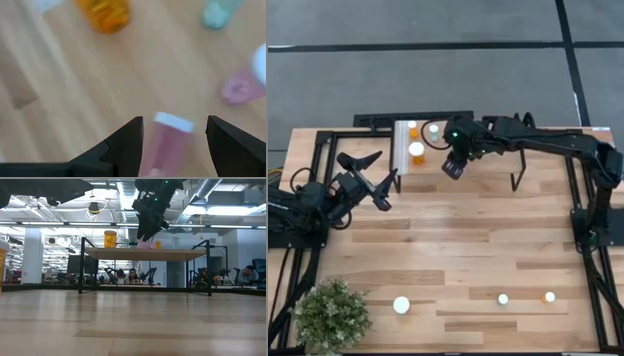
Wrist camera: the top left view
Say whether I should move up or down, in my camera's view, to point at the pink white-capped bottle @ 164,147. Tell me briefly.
It has to go down to point at the pink white-capped bottle @ 164,147.
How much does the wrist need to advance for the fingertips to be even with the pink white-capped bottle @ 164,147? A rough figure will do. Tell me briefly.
Approx. 133 millimeters.
